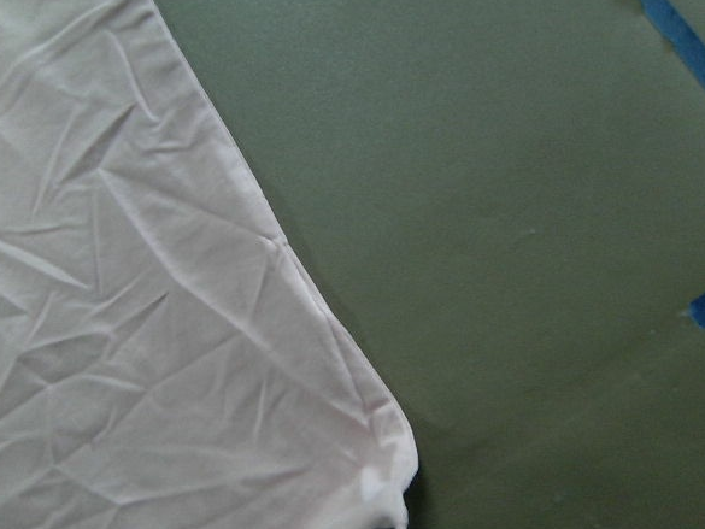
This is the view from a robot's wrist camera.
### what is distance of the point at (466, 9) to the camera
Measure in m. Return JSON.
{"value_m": 0.213}

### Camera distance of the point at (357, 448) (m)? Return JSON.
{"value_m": 0.194}

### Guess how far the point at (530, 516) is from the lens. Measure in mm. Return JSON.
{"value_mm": 188}

